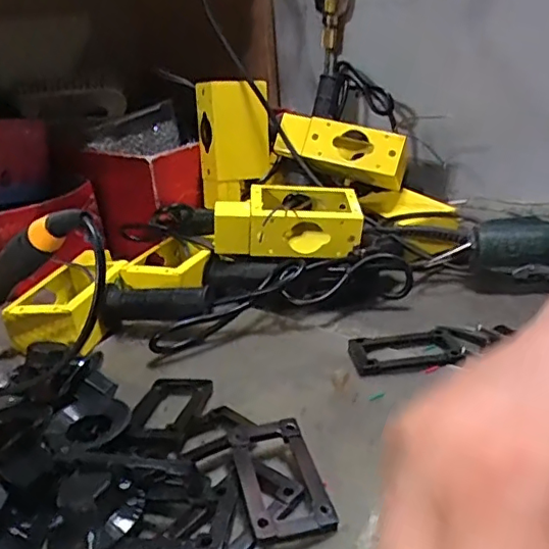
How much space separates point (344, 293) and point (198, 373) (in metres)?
0.14

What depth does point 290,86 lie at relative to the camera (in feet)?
2.52

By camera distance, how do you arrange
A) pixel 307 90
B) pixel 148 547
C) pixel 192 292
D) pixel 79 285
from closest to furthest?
pixel 148 547 < pixel 192 292 < pixel 79 285 < pixel 307 90

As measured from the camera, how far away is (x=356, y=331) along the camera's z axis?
0.46 m

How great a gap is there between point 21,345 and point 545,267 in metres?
0.43

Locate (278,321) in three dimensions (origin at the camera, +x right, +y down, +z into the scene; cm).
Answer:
(0.3, 3.9, 48.2)

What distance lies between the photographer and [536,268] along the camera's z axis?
48.8 centimetres

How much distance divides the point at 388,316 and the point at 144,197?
271 millimetres

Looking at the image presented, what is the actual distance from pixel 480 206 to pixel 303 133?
246 mm

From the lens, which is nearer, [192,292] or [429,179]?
[192,292]

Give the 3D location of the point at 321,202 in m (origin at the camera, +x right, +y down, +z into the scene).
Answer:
(0.045, -0.068, 0.547)

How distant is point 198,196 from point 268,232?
0.15m

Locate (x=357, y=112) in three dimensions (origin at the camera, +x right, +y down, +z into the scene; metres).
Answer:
(0.099, -0.193, 0.695)

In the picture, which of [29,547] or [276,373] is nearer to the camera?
[29,547]

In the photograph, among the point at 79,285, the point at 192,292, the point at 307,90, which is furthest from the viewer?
the point at 307,90

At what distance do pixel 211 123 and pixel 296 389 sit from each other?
305 millimetres

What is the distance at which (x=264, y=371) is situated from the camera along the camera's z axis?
41.6 centimetres

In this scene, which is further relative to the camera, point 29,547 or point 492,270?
point 492,270

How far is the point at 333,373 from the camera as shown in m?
0.40

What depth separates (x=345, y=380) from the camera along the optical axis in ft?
1.30

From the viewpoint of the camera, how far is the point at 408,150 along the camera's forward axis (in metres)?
0.70

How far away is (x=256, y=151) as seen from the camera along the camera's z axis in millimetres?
604

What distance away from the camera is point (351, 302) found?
19.12 inches
